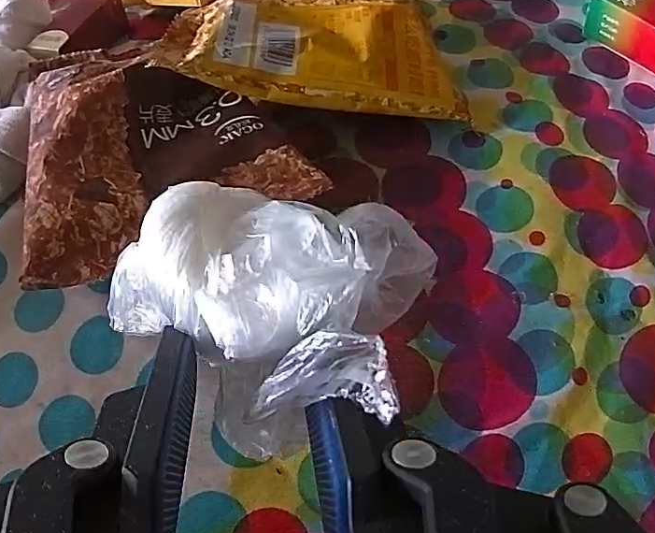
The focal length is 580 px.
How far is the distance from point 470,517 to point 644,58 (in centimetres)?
28.3

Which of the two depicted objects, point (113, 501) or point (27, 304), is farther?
point (27, 304)

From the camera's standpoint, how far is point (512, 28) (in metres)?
0.292

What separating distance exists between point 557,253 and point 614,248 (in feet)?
0.085

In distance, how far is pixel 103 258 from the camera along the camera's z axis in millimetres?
193

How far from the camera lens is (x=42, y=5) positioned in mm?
303

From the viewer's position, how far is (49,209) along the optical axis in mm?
193

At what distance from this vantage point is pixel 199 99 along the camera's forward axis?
0.746 ft

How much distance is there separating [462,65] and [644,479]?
212mm

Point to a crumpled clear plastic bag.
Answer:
(261, 284)

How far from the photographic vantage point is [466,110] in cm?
24.4

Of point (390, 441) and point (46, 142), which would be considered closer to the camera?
point (390, 441)

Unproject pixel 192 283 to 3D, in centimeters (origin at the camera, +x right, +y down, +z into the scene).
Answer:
(-2.8, 0.4, 11.6)

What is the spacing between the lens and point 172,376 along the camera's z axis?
0.092 metres

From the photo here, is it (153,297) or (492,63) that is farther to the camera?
(492,63)

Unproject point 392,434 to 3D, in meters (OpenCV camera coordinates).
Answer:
(0.011, 0.027, 0.089)

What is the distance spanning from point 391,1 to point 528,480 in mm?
211

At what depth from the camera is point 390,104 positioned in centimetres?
23.5
